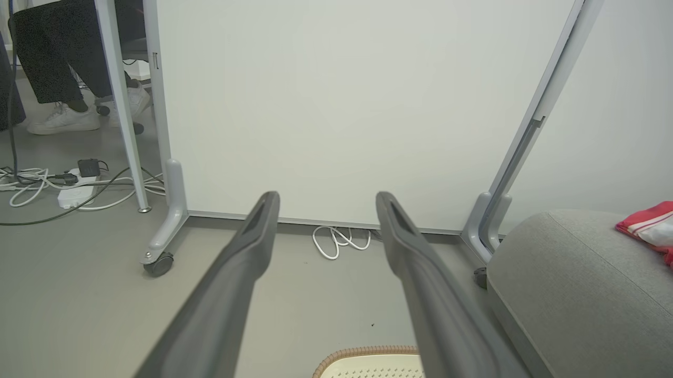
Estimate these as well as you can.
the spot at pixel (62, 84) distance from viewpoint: 123.4 cm
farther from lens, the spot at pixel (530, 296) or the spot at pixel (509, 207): the spot at pixel (509, 207)
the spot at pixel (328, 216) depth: 82.9 cm
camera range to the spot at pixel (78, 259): 65.1 cm
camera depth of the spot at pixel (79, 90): 131.2 cm
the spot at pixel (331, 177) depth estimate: 76.4 cm
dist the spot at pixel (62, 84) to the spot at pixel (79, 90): 8.1 cm
